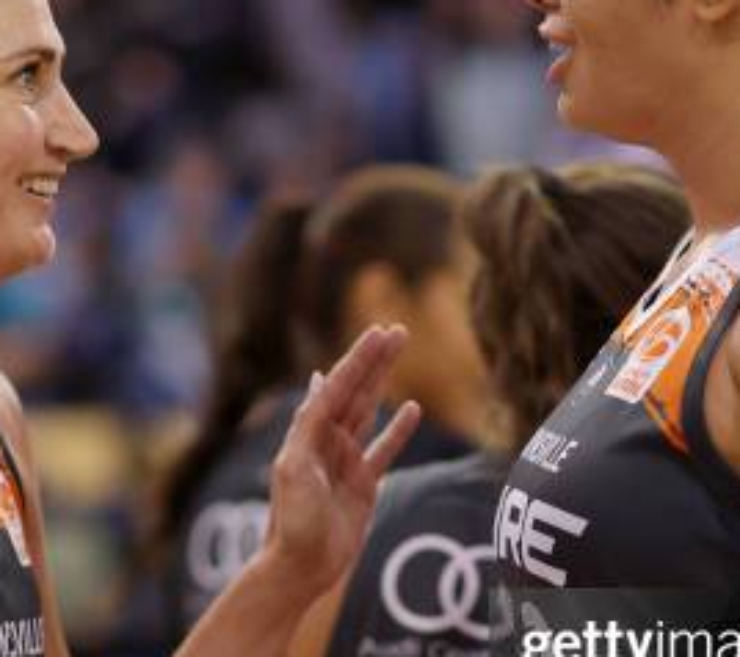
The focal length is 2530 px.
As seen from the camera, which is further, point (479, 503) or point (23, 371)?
point (23, 371)

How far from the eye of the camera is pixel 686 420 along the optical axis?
215 cm

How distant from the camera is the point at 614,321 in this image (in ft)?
9.70

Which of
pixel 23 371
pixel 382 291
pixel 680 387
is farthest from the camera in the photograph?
pixel 23 371

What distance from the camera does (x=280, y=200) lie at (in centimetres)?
458

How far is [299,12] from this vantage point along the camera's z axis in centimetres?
1110

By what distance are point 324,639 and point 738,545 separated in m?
1.09

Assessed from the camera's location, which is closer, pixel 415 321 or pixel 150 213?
pixel 415 321

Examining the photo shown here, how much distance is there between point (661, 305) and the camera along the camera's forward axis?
7.57 feet

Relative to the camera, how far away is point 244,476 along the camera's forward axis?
4253 mm

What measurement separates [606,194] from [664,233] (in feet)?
0.28

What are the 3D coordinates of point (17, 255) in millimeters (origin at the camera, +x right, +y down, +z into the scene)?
(-346, -72, 2482)

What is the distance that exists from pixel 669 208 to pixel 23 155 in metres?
0.90

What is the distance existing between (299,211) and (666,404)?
2378mm

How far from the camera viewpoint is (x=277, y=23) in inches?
437

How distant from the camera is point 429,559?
3065mm

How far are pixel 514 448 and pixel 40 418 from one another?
6263mm

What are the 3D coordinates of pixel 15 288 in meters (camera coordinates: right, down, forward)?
(-1.37, -0.15, 9.77)

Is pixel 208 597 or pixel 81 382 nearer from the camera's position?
pixel 208 597

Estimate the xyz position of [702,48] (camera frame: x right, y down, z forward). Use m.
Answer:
(0.30, -0.25, 2.30)

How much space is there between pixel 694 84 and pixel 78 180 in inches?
312

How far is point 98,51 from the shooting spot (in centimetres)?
1068

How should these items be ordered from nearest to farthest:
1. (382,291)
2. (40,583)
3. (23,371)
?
(40,583)
(382,291)
(23,371)
